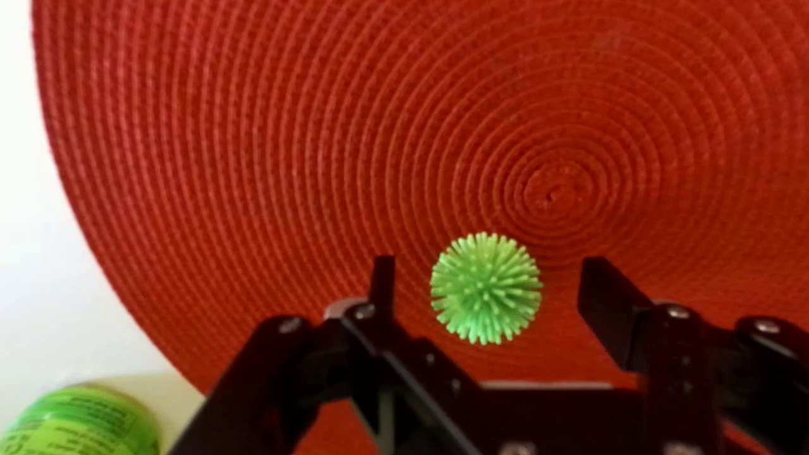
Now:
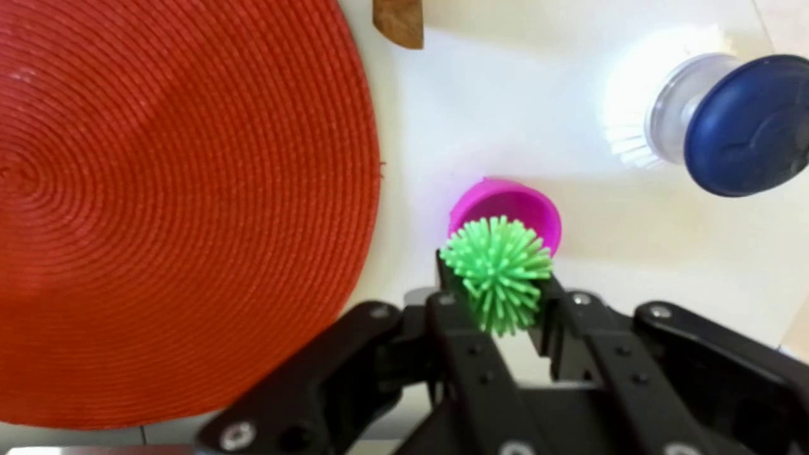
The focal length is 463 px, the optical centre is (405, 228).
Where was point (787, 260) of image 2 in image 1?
out of view
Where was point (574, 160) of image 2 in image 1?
out of view
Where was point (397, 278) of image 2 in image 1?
out of view
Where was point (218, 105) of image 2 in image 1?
out of view
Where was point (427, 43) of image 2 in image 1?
out of view
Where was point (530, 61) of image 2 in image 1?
out of view
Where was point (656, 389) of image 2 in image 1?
on the gripper
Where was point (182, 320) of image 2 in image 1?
hidden
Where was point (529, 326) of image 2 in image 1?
on the gripper
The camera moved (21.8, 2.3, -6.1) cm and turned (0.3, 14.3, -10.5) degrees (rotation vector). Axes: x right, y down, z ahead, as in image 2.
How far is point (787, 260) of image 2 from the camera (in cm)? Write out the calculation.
Match in image 1: out of view, so can't triangulate
Depth ≈ 30.6 cm
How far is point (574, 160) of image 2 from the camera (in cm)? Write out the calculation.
Match in image 1: out of view, so can't triangulate
Depth ≈ 26.5 cm
